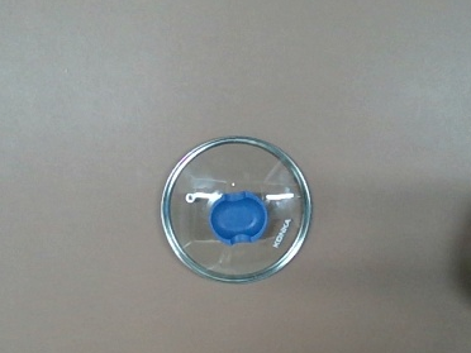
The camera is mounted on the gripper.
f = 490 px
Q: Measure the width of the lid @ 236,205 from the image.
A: about 174 mm
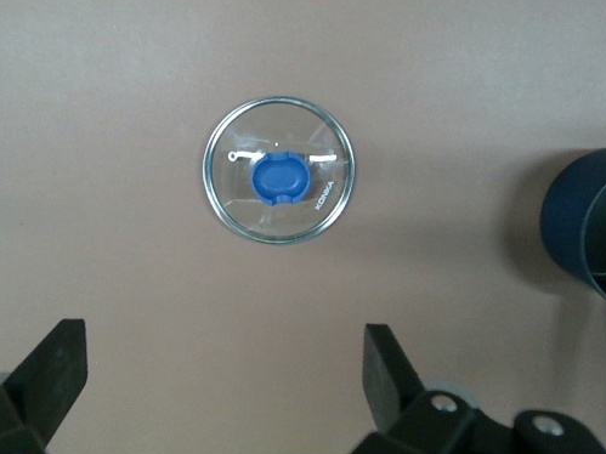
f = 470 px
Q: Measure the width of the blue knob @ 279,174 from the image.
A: about 61 mm
